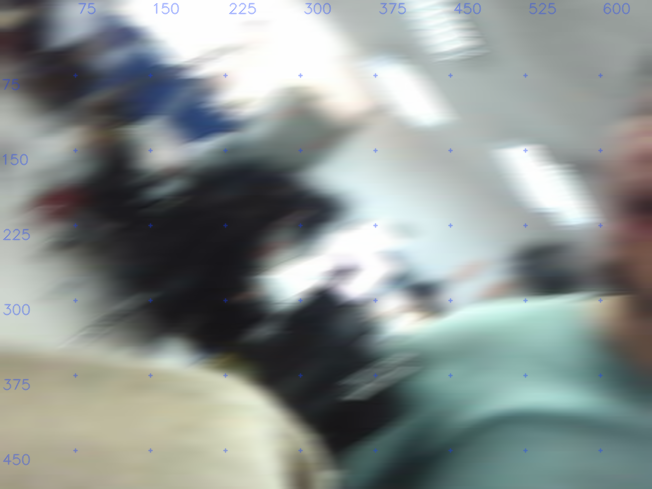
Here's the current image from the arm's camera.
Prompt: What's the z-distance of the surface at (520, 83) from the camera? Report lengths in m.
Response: 4.51

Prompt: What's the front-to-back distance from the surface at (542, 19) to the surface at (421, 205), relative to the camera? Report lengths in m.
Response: 3.52

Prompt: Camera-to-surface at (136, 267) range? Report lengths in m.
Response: 3.63

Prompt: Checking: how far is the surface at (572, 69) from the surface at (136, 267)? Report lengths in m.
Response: 2.71

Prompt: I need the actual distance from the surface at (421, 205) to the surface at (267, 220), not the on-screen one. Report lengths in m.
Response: 3.71

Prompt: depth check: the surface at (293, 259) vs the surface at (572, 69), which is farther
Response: surface at (293, 259)

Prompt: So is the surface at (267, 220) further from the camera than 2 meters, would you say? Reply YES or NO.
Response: YES

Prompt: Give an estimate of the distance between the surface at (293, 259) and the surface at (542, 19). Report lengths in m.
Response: 2.13

